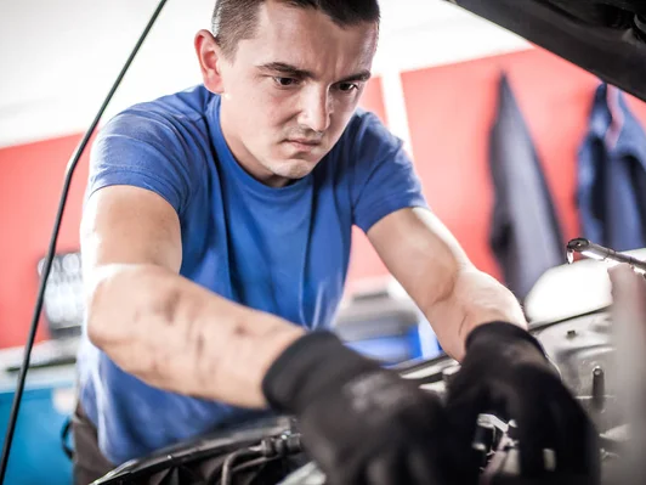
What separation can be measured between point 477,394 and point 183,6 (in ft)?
2.94

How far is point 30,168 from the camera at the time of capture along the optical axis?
1227mm

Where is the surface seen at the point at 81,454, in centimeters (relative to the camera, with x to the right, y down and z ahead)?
(-43, 37, 97)

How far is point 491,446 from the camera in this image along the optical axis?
0.50 m

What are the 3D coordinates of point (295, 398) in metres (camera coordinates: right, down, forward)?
(-0.02, 0.09, 0.33)

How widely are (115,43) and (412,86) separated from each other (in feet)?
3.28

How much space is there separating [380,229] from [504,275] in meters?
0.94

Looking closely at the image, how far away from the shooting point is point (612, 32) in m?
0.73

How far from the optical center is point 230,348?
0.38 metres

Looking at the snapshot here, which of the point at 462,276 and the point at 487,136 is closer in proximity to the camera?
the point at 462,276

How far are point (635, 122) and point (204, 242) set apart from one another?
1417mm

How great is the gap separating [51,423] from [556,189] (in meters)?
1.61

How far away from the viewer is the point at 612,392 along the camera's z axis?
0.52 metres

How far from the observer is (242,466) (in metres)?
0.60

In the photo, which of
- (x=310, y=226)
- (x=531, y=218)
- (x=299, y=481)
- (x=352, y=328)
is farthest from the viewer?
(x=531, y=218)

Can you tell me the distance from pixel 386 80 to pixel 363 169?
0.97m

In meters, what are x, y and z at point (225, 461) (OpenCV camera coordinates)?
(-0.11, 0.24, 0.60)

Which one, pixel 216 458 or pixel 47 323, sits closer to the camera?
pixel 216 458

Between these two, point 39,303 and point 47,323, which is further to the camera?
point 47,323

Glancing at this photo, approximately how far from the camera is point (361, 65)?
0.66 metres

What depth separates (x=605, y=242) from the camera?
4.87 feet

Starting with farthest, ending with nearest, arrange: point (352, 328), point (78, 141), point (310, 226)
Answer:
point (352, 328), point (78, 141), point (310, 226)

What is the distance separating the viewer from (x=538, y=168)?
5.78 ft
